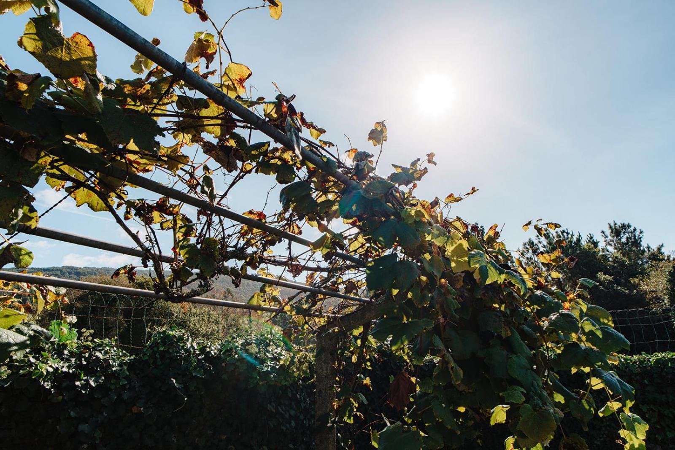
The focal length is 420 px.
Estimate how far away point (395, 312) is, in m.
2.567
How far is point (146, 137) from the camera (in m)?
2.110
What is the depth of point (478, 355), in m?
2.534
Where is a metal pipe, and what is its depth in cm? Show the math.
Pixel: (169, 260)
Opposite edges: (18, 228), (369, 301)
Size in the image = sqrt((369 - 18)**2 + (301 - 228)**2) = 359 px
Actual size ~ 230.0 cm
Distance from the camera = focal length * actual size / size in the image = 420 * 230.0 / 359 = 269.1 cm
